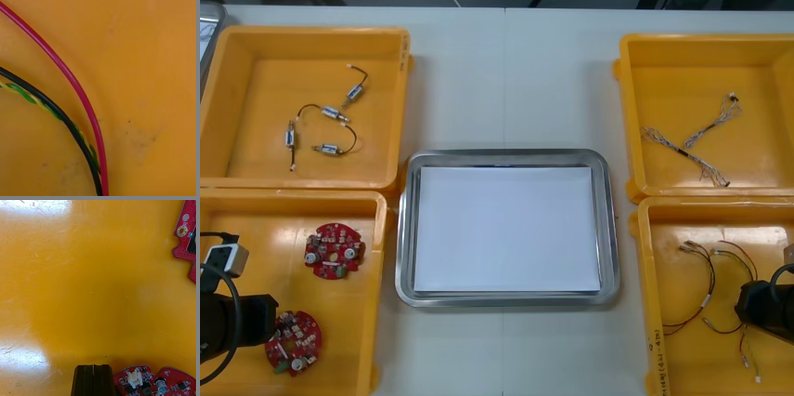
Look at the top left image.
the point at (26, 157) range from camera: 8.7 centimeters.
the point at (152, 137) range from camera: 8.3 centimeters.
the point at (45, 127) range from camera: 8.4 centimeters.
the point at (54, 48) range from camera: 7.9 centimeters.
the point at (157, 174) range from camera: 8.6 centimeters.
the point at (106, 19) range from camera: 7.7 centimeters.
